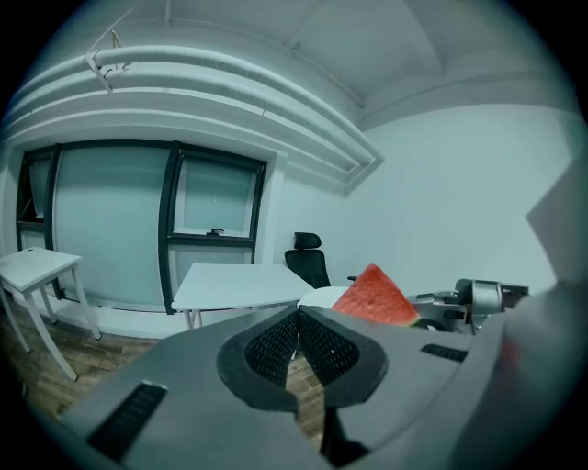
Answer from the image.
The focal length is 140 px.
Camera distance of the point at (404, 228)? A rough figure will do. Answer: 109 cm.
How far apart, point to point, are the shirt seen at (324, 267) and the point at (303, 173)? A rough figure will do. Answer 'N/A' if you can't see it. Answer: N/A
From where the camera is, is the wedge seen at (375, 296) the more distant one compared to the point at (314, 208)? Return a boolean. Answer 'N/A' if you can't see it. Answer: False
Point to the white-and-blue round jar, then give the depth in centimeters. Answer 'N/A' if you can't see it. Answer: N/A
